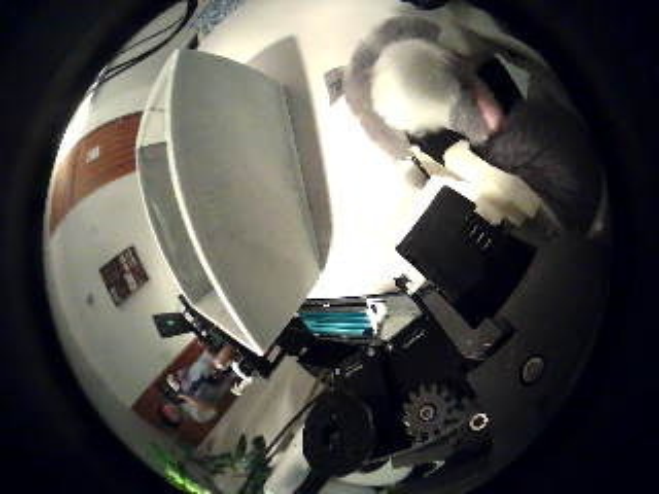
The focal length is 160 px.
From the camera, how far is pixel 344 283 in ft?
0.88

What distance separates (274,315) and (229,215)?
11.6cm

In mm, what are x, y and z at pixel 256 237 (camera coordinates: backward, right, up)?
(-138, -65, 5)

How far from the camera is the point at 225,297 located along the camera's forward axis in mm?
106

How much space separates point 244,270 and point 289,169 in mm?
131

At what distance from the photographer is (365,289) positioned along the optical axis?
0.26m

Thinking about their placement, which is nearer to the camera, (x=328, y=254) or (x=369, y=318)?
(x=328, y=254)

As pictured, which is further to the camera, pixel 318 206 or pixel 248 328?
pixel 318 206

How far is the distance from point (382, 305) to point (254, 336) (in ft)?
0.84

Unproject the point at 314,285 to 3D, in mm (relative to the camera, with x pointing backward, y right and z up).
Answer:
(-246, -20, -67)

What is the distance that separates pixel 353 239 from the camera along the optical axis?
0.23 metres

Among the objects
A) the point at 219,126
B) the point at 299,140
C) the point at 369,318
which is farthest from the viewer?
the point at 369,318

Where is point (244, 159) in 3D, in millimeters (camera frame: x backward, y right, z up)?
(-119, -74, 76)

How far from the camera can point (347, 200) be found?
0.20 metres

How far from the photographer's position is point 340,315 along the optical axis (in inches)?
15.07

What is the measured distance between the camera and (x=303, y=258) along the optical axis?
21.4 centimetres

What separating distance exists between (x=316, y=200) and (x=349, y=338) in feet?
1.35

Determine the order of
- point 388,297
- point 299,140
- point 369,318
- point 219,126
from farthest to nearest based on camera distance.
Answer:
point 369,318 → point 388,297 → point 299,140 → point 219,126

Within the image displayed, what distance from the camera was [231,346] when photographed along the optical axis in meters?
0.66

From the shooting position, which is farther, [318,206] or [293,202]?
[318,206]

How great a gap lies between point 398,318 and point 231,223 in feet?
1.07

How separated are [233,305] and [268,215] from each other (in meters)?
0.09

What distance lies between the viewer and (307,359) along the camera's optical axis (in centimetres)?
128.1
